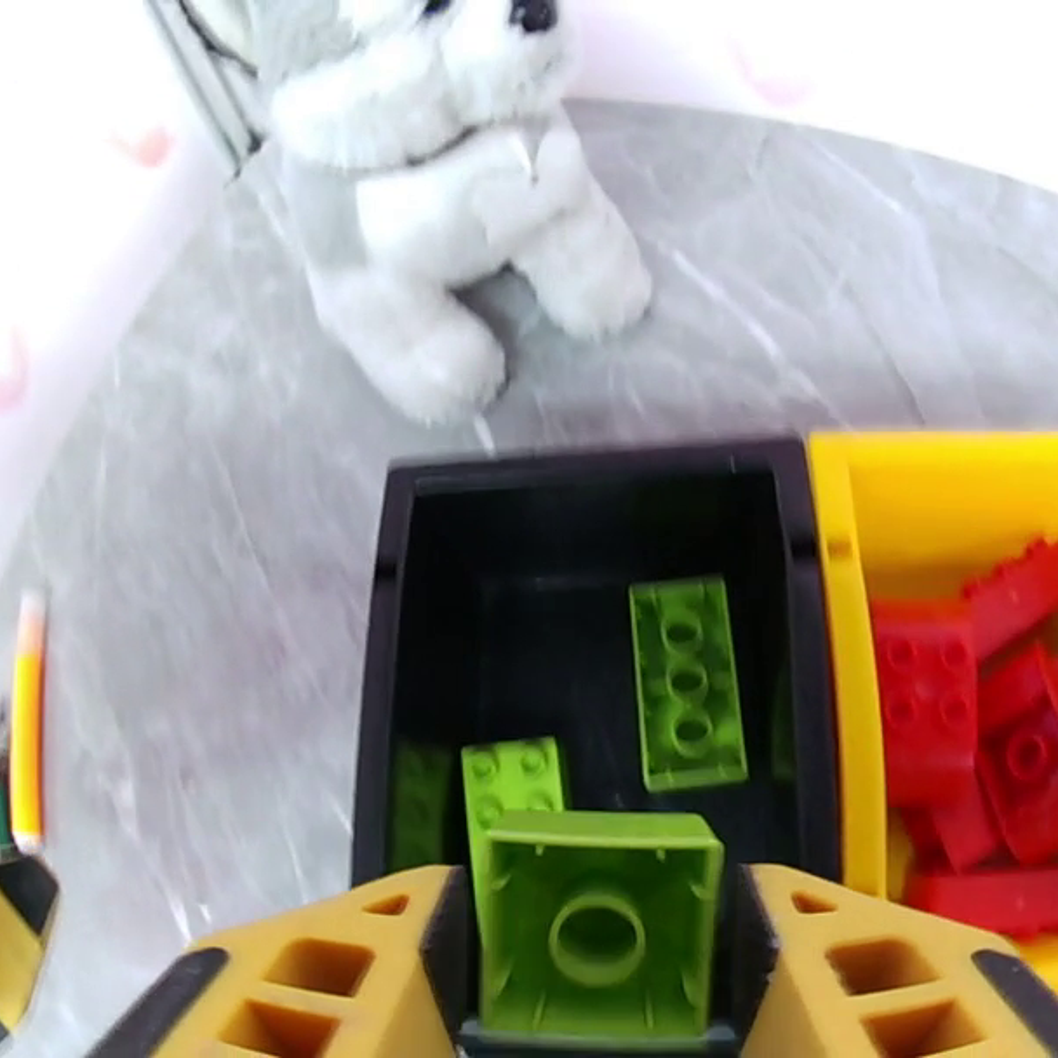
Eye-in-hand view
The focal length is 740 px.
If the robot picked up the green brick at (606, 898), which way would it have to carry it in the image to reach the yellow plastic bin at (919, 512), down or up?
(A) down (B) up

(B) up

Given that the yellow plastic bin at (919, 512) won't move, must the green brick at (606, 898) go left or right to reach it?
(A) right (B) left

(A) right

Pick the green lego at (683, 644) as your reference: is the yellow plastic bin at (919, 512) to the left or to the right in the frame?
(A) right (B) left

(A) right

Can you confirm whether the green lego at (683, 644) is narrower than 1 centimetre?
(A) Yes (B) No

(B) No

